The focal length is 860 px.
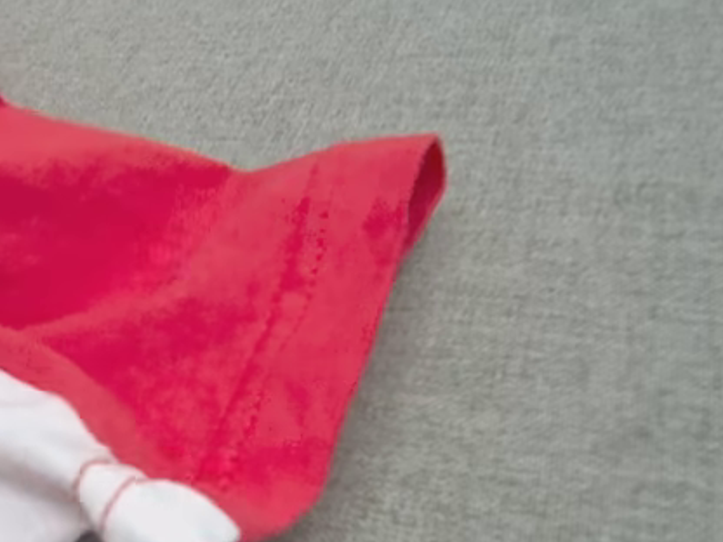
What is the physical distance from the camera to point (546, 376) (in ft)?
0.421

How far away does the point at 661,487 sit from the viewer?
114 millimetres

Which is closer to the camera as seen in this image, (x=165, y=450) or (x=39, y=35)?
(x=165, y=450)

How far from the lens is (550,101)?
181 millimetres

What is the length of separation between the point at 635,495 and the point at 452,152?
0.079m

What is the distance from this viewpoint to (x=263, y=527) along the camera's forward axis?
0.099m

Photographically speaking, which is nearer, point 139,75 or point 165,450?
point 165,450

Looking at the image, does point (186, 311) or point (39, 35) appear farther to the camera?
point (39, 35)

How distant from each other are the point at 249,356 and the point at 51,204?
0.150 ft

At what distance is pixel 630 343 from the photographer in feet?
0.433

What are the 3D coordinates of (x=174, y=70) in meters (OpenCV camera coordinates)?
(-0.044, -0.047, 0.213)

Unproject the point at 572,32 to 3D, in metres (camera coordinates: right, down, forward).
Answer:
(0.040, -0.046, 0.202)

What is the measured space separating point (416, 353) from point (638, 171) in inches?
2.06

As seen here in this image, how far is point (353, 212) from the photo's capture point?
137 mm

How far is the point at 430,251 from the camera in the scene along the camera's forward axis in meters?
0.151

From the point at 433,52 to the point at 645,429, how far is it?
10.7cm

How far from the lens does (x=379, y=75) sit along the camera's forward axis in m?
0.197

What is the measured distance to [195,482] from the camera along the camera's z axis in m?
0.108

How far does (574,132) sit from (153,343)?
87 millimetres

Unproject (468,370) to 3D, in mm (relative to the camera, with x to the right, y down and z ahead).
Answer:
(15, 14, 130)

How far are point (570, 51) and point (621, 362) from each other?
8.6cm
